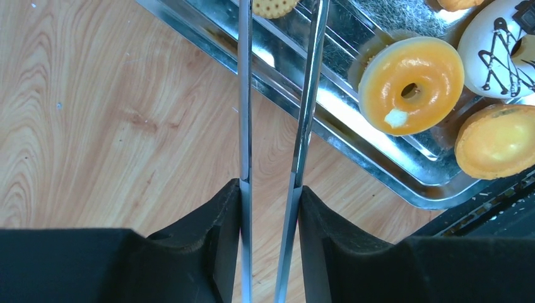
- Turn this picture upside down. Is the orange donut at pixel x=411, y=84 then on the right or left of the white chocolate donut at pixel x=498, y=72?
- right
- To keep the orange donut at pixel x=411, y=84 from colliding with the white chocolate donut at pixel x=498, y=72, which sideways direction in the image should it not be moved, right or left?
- right
